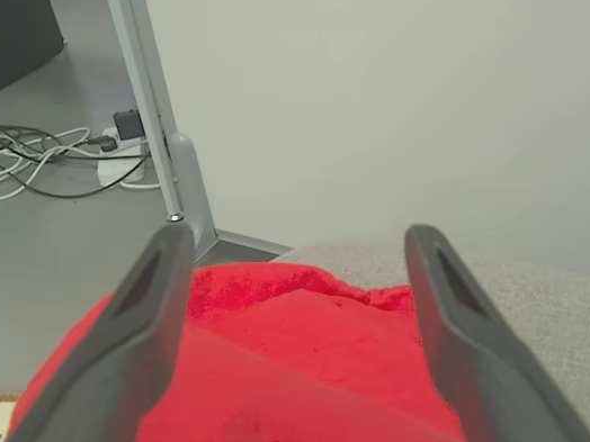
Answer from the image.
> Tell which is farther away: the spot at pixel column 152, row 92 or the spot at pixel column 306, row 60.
the spot at pixel column 152, row 92
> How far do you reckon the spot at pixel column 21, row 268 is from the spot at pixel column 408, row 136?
73.5 centimeters
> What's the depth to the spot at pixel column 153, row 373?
8.3 centimeters
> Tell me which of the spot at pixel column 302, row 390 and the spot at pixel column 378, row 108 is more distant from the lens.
the spot at pixel column 378, row 108
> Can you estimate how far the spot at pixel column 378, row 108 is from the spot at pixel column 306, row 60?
10.2 centimeters
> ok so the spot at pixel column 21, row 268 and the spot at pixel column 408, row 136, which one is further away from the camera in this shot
the spot at pixel column 21, row 268
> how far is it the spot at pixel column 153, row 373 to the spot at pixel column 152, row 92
76.6 centimeters
